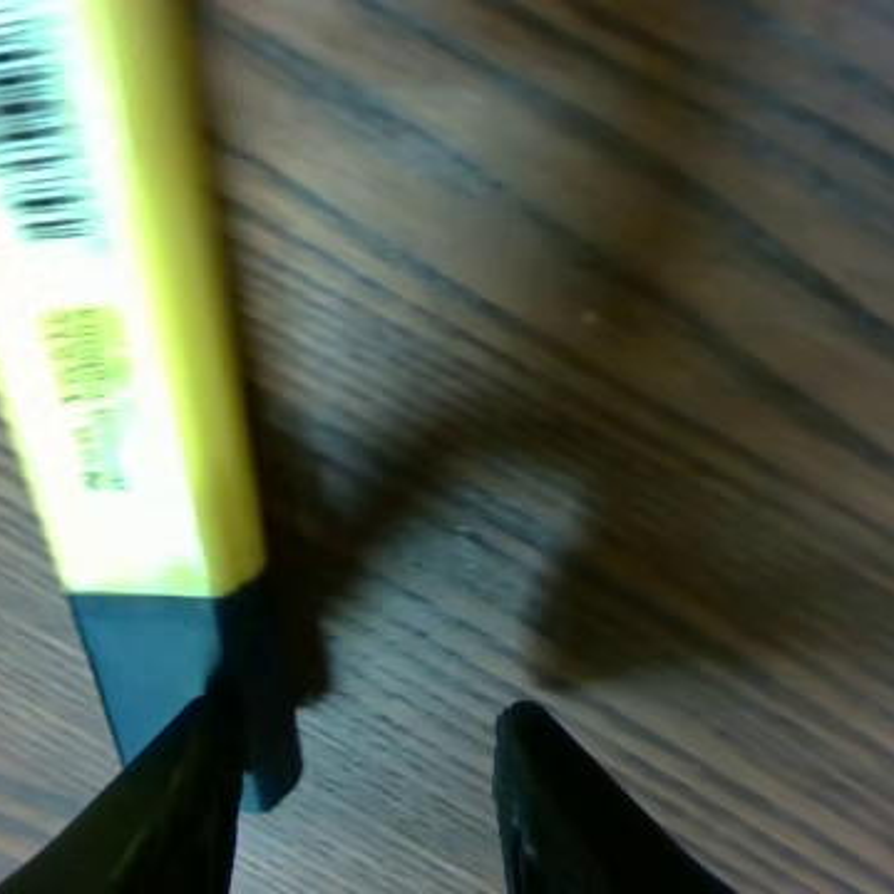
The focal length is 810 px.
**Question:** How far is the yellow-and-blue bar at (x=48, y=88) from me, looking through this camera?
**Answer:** 0.075 metres

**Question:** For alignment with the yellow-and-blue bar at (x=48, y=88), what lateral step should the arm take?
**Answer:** Left 0.031 metres

